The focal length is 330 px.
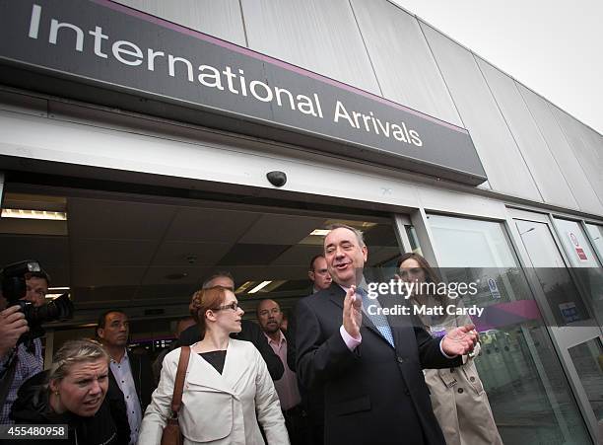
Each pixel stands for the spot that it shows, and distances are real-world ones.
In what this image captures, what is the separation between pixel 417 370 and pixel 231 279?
147 centimetres

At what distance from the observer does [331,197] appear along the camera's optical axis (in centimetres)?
235

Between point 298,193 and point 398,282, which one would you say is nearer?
point 398,282

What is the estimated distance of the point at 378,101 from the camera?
268 cm

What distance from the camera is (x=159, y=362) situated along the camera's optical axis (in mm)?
2652

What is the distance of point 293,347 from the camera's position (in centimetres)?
238

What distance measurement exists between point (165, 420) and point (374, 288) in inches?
44.8

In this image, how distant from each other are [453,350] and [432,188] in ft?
6.42

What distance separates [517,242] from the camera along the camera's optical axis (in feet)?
11.0

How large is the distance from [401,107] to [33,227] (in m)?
4.21

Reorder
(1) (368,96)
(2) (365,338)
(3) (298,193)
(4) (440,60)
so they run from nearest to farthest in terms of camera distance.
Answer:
(2) (365,338) < (3) (298,193) < (1) (368,96) < (4) (440,60)

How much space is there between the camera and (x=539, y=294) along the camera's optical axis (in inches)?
126

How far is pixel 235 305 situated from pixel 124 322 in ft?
4.28

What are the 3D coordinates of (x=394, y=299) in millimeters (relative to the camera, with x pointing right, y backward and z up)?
(398, -1415, -329)

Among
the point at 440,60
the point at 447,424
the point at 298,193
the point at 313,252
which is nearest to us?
the point at 447,424

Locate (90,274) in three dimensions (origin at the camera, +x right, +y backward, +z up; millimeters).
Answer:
(-3447, -5398, -852)

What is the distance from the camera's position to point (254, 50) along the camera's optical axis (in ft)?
7.38

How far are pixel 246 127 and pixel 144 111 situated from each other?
1.80 feet

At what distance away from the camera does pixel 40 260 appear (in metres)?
4.69

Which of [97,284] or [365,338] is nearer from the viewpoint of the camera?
[365,338]

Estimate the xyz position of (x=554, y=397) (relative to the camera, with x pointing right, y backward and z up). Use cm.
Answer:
(214, -280, -148)

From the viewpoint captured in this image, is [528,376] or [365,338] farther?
[528,376]

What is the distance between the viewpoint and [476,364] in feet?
8.27
